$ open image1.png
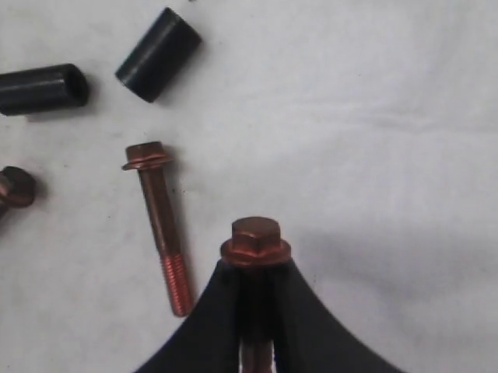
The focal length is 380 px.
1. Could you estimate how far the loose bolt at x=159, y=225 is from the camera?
0.153 m
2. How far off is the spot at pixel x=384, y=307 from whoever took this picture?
0.156 m
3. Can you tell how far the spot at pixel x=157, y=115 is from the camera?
0.159 m
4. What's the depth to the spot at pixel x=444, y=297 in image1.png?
0.153 m
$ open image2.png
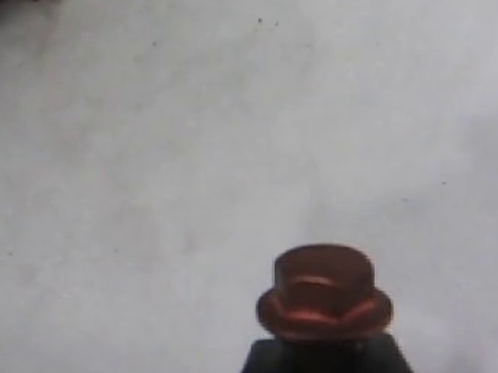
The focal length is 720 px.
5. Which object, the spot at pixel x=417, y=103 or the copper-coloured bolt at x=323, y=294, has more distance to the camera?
the spot at pixel x=417, y=103
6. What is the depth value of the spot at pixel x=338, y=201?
0.200 m
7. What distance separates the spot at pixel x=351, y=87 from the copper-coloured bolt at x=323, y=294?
0.113 m
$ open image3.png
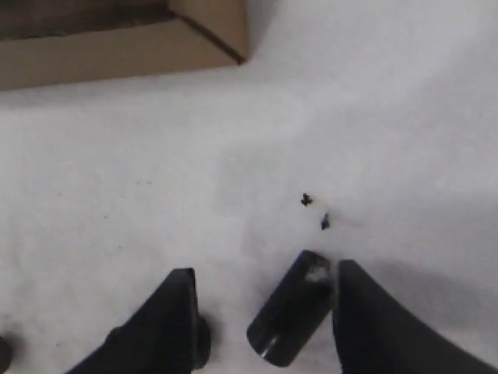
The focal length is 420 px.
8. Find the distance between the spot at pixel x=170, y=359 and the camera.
0.091 m
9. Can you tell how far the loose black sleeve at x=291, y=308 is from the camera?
0.133 m
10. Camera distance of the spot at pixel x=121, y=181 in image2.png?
0.208 m
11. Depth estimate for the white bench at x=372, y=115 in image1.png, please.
0.150 m
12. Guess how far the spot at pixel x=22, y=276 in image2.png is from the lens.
0.212 m
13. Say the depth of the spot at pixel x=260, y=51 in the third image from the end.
0.152 m
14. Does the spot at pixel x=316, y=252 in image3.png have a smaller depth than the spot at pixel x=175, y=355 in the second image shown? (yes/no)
yes
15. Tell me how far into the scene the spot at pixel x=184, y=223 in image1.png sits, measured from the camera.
0.162 m
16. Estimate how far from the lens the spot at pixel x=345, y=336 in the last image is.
0.104 m
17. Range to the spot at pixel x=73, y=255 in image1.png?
0.168 m
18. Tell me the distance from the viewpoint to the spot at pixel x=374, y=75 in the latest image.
0.131 m
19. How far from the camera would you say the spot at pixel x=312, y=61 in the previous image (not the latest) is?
0.201 m
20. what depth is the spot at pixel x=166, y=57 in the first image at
0.143 m
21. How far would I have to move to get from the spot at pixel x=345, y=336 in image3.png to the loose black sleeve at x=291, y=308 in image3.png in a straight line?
0.031 m
